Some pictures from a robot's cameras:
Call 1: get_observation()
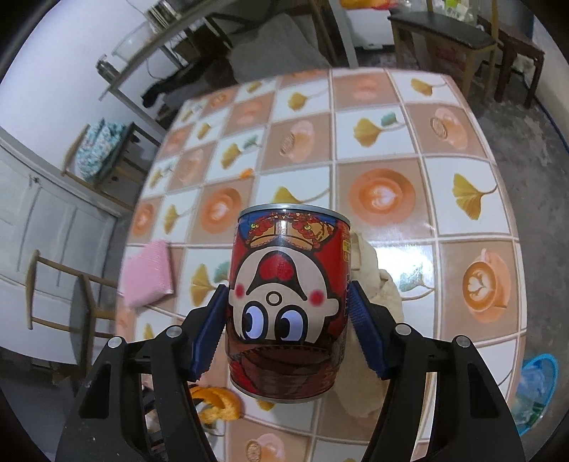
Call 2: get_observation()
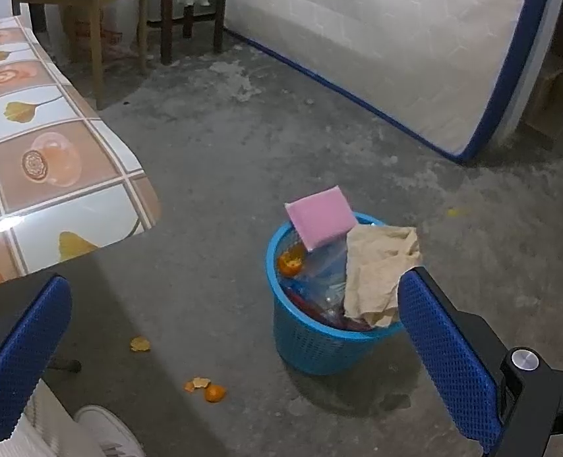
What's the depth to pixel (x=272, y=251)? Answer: 601 mm
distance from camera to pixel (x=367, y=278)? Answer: 547 mm
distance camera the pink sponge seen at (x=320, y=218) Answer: 621 mm
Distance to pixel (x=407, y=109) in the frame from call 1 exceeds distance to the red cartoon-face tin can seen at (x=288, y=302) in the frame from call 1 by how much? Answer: 117 mm
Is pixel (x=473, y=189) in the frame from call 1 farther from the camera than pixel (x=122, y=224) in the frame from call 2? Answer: Nope
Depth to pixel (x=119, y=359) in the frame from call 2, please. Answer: 615 mm
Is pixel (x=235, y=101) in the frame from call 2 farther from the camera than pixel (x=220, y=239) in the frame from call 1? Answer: Yep
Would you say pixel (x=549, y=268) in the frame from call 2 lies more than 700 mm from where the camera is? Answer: Yep
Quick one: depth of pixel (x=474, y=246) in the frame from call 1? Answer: 135 mm
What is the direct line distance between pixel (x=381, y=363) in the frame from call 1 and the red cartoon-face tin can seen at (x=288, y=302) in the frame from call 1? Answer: 46 mm
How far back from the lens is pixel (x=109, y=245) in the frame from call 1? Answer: 1313 mm
